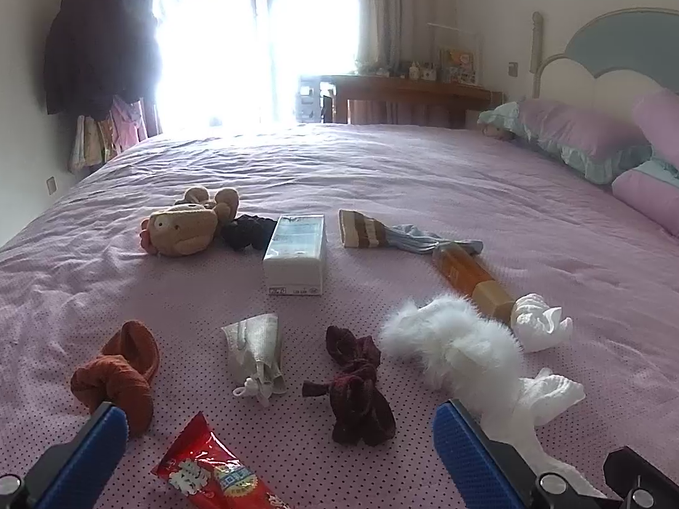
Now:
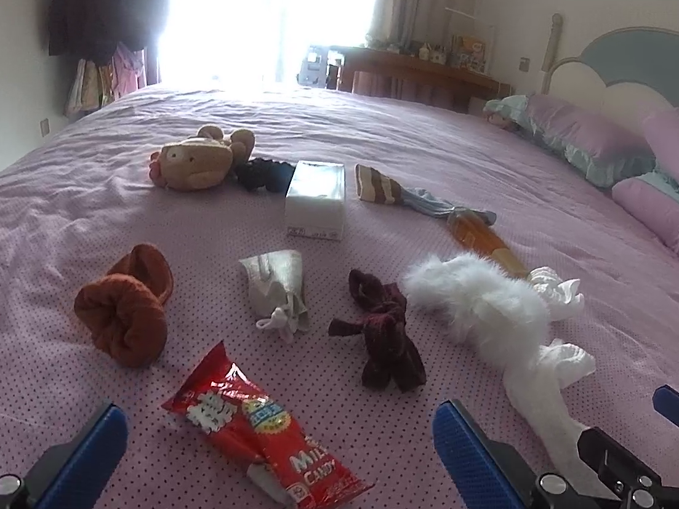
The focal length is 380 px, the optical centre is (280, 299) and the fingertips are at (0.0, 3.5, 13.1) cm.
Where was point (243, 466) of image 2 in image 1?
out of view
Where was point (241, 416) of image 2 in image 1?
[214, 481]
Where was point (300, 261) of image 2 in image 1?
[275, 326]
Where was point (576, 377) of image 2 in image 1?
[561, 409]
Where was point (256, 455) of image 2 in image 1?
out of view
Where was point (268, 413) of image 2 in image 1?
[236, 478]
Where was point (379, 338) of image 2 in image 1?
[342, 401]
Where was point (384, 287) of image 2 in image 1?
[357, 342]
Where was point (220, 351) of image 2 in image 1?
[199, 420]
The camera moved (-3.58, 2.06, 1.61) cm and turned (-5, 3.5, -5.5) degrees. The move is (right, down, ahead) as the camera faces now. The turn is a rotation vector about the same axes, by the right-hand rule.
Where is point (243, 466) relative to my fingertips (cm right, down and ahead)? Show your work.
Match in image 1: out of view, so can't triangulate
Depth ≈ 16.0 cm
Right of the camera ≈ -1.7 cm
Down from the camera ≈ 7.6 cm
Offset = (right, down, depth) - fingertips = (-1.7, 7.6, 16.0) - (0.0, 3.5, 13.1) = (-1.7, 4.1, 2.9) cm
Between the fingers? no
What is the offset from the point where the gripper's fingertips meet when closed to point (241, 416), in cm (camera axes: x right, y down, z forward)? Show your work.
Match in image 1: (214, 481)
Lens distortion: too large to triangulate
Depth ≈ 16.8 cm
Right of the camera ≈ -1.8 cm
Down from the camera ≈ 5.4 cm
Offset = (right, down, depth) - fingertips = (-1.8, 5.4, 16.8) - (0.0, 3.5, 13.1) = (-1.8, 1.9, 3.7) cm
Between the fingers? no
